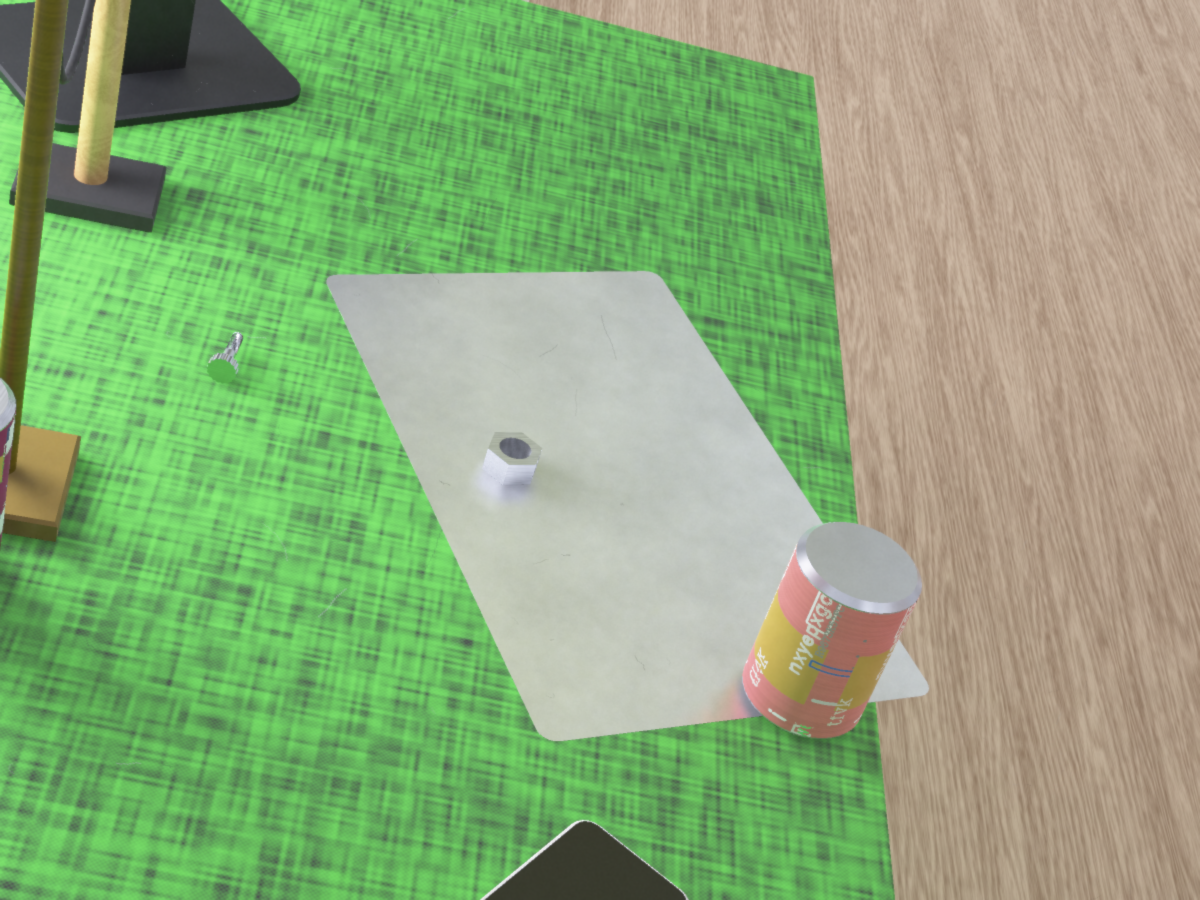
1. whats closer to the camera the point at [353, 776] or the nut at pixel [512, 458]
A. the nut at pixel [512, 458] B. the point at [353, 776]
B
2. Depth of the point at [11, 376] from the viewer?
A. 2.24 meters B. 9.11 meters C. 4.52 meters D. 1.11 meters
D
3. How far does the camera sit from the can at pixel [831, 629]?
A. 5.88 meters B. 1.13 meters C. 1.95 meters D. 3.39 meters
B
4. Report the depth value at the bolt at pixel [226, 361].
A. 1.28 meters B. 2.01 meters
A
